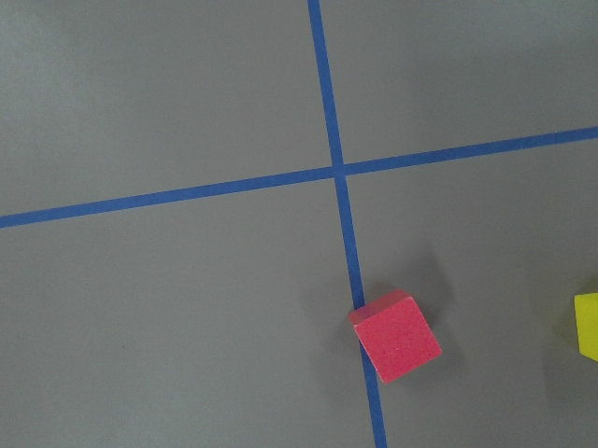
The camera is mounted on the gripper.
Point (167, 147) is how far from the camera?
A) 15.0 inches
B) 46.3 inches
C) 26.3 inches
D) 8.5 inches
Answer:
A) 15.0 inches
Checking: how far is point (23, 285) from my camera right now?
A) 33.5 inches
B) 22.4 inches
C) 15.0 inches
Answer:
C) 15.0 inches
i need the depth for point (415, 258)
A) 8.8 inches
B) 14.9 inches
Answer:
B) 14.9 inches
